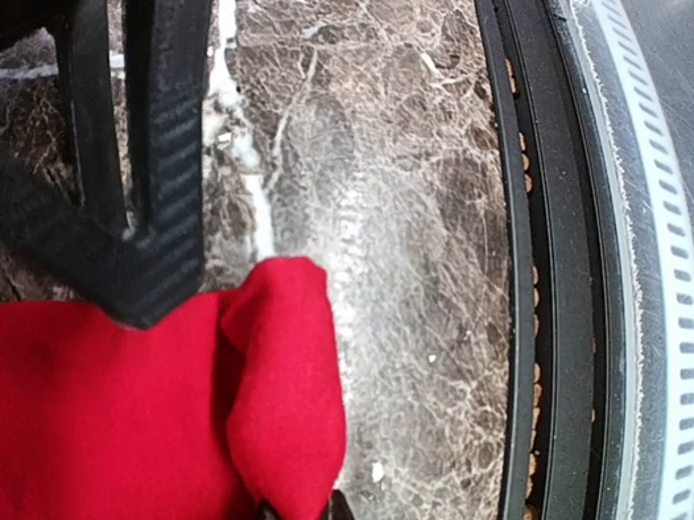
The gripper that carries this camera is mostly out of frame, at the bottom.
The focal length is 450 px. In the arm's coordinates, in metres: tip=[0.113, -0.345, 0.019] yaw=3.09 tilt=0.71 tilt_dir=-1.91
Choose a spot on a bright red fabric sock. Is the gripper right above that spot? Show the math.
Bright red fabric sock: pixel (63, 446)
Going straight down, the gripper lands at: (302, 506)
Offset right in the image ≈ -0.053 m
Offset up in the image ≈ 0.012 m
Image right, in the arm's axes = (cos(yaw), sin(yaw)) = (cos(3.09), sin(3.09)) = (-0.999, 0.052)
Image up, in the arm's axes = (-sin(yaw), cos(yaw)) = (-0.052, -0.999)
Move = offset right * image right + offset up * image up = -0.053 * (-0.999, 0.052) + 0.012 * (-0.052, -0.999) = (0.052, -0.015) m
Goal = tip + move = (0.113, -0.345) + (0.052, -0.015) = (0.165, -0.360) m
Distance to move = sqrt(0.052^2 + (-0.015)^2) = 0.054 m
Lined up (within 0.02 m)? 0.054 >= 0.02, so no
